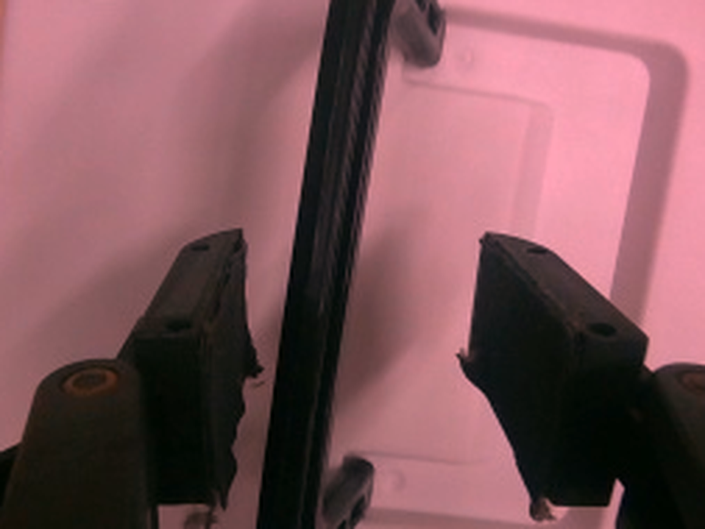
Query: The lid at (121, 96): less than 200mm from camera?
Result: yes
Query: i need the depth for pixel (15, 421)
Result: That's 146mm.
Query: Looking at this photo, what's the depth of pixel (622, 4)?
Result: It's roughly 154mm from the lens.
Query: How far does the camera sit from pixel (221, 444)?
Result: It's roughly 80mm from the lens.
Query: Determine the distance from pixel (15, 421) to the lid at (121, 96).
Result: About 86mm apart.
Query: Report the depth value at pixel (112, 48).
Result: Maybe 144mm.
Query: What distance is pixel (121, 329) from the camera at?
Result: The depth is 146mm.
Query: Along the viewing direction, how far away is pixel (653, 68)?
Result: 157mm from the camera.
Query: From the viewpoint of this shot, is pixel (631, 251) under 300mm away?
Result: yes
